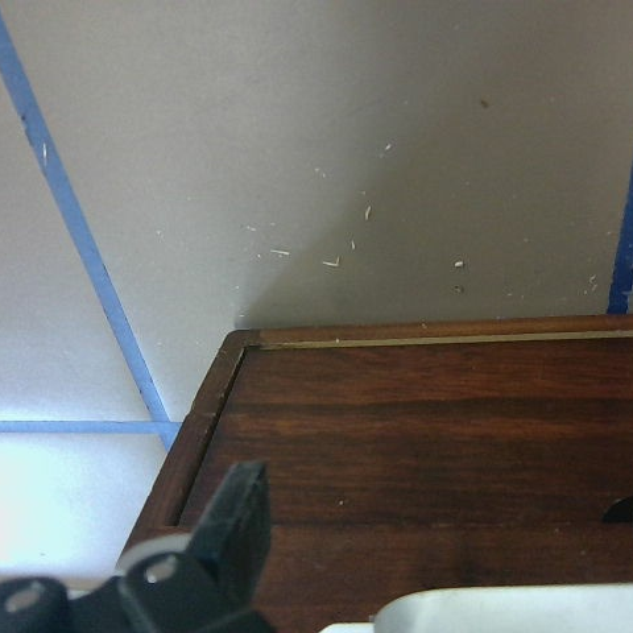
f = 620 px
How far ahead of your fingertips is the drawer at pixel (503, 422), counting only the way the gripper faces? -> 0.076 meters
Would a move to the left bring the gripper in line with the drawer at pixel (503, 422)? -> no
